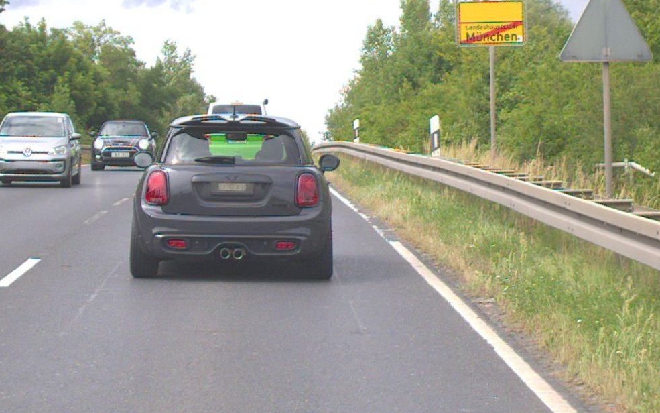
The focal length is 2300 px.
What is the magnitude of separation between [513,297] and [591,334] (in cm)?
374

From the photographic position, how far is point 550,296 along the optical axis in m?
16.0

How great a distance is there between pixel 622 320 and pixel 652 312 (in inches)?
20.9

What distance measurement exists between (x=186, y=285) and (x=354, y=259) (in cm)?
324

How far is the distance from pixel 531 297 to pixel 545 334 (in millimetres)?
1961

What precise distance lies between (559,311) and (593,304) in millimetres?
262

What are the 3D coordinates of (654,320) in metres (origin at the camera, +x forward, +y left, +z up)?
(14.04, -1.98, -0.69)

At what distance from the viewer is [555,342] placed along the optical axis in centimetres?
1462

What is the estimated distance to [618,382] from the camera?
12236 mm

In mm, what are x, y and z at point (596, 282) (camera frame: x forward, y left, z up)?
(16748, -1936, -545)

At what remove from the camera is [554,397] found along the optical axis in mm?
12038

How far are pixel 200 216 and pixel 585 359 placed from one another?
5.99 metres

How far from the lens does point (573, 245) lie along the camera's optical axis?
20.9 meters

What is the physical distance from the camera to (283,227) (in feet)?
61.6

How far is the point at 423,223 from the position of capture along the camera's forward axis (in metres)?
27.5

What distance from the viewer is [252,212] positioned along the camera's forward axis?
18831 millimetres

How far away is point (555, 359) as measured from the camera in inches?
547

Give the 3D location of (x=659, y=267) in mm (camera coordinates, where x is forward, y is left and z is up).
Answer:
(16959, -2423, -442)
